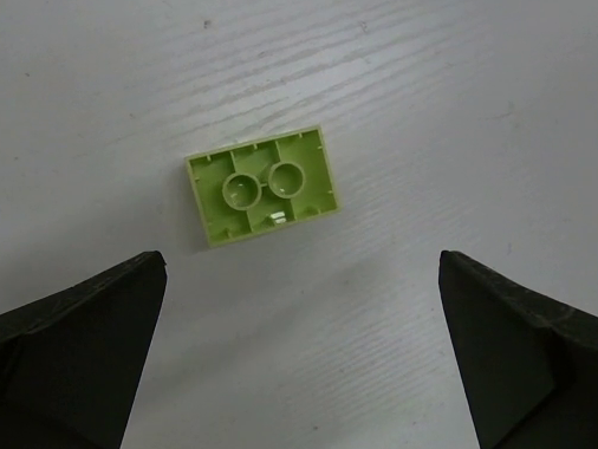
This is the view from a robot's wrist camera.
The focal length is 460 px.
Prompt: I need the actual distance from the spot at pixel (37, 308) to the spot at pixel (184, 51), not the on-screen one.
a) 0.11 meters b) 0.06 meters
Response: a

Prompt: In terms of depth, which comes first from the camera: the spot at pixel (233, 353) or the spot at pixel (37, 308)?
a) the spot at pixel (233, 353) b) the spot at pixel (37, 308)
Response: b

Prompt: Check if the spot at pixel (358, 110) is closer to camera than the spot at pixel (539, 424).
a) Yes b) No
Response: b

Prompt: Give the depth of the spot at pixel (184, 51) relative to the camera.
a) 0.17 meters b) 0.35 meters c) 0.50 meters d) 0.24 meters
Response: a

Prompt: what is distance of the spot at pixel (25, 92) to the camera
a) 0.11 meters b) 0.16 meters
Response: b

